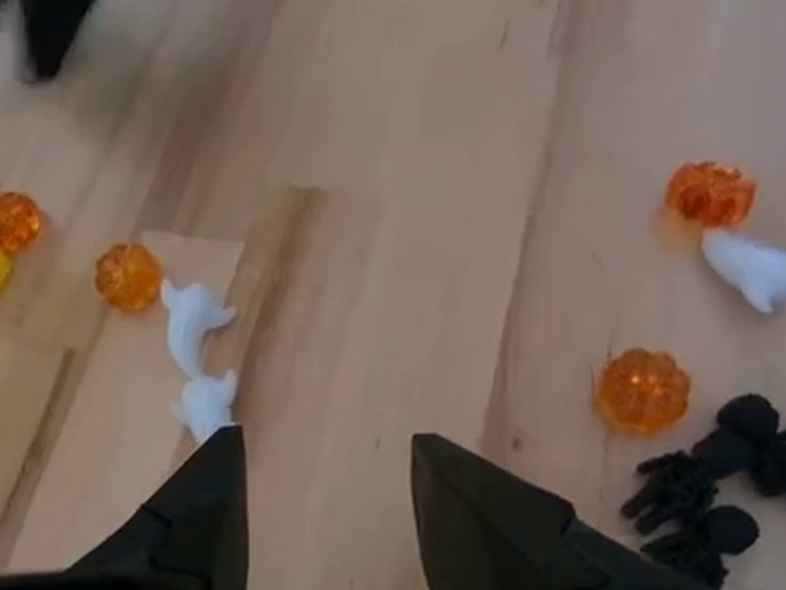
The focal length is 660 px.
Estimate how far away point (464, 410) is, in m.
0.195
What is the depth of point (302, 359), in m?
0.212
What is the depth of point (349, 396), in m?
0.204
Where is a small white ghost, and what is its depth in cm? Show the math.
Location: (760, 268)
Endpoints: (743, 295), (760, 243)
Size in pixels = sqrt((760 - 743)**2 + (295 - 243)**2) = 55 px
Physical size ~ 1.6 cm
Distance = focal length * physical size / size in pixels = 660 * 1.6 / 55 = 19.2 cm
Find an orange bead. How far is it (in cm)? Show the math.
Location: (645, 388)
Endpoints: (637, 432), (649, 351)
Size in pixels = sqrt((649 - 637)**2 + (432 - 351)**2) = 82 px
Physical size ~ 2.2 cm
Distance = focal length * physical size / size in pixels = 660 * 2.2 / 82 = 17.7 cm
